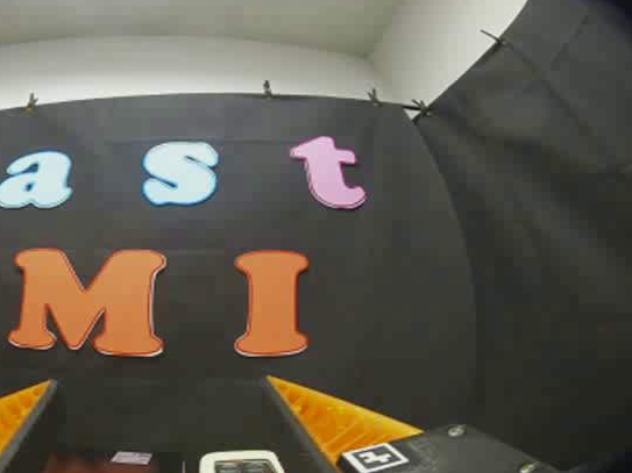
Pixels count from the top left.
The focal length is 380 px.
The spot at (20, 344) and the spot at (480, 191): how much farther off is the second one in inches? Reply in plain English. Seen from the camera, the spot at (480, 191) lies further off than the spot at (20, 344) by about 16.3 in.
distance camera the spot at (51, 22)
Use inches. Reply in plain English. The camera sees the spot at (51, 22) at a depth of 52.9 in.
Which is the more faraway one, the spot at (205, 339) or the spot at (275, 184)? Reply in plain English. Out of the spot at (205, 339) and the spot at (275, 184), the one further from the camera is the spot at (275, 184).
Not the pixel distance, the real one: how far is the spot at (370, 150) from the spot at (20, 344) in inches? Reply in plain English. The estimated distance from the spot at (20, 344) to the spot at (370, 150) is 44.8 in.
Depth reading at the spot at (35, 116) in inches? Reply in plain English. The photo places the spot at (35, 116) at a depth of 34.1 in.
